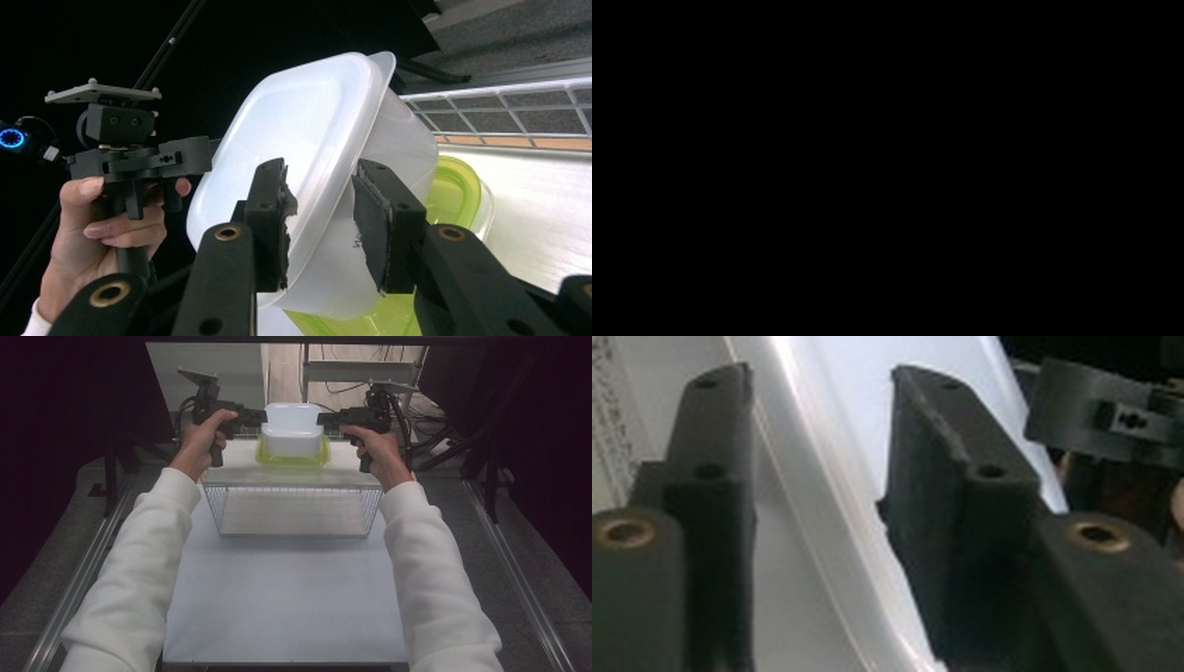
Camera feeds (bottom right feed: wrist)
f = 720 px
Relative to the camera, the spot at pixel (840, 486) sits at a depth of 12 centimeters.
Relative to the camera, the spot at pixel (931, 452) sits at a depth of 9 centimeters.
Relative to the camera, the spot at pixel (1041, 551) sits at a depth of 8 centimeters.
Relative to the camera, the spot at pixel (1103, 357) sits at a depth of 124 centimeters.
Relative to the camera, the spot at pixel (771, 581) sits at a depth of 12 centimeters.
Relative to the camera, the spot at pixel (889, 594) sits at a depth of 12 centimeters.
